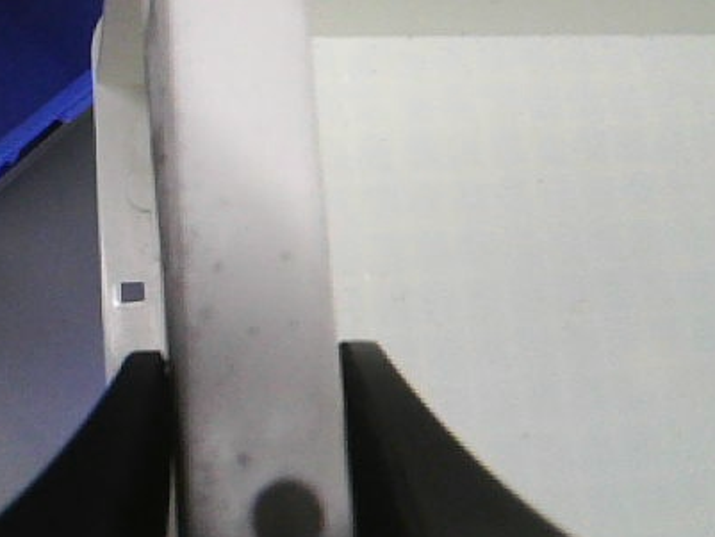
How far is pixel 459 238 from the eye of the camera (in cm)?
32.9

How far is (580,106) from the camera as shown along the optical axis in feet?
1.130

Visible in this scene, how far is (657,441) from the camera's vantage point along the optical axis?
34.1 centimetres

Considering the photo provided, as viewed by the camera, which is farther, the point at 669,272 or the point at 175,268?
the point at 669,272

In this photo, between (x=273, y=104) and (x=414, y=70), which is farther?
(x=414, y=70)

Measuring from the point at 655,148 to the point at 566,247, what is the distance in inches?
2.32

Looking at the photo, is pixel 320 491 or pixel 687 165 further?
pixel 687 165

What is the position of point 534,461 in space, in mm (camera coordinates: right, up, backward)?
(62, -68, -335)

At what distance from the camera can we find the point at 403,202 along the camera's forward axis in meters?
0.327

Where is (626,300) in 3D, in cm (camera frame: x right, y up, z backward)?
(9.6, -1.1, -33.5)

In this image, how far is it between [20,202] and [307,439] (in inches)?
42.32

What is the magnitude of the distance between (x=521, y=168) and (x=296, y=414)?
270mm

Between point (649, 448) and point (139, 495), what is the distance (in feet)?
0.936

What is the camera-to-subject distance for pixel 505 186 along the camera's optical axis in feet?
1.120

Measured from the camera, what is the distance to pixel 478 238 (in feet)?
1.089

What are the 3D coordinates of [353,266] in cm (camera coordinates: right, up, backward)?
(-0.1, 0.1, -34.5)

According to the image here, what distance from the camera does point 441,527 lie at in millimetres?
77

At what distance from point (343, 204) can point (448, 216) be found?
39mm

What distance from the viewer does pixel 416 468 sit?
0.284 feet

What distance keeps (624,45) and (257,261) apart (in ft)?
0.940

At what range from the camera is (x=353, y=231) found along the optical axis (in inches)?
13.05
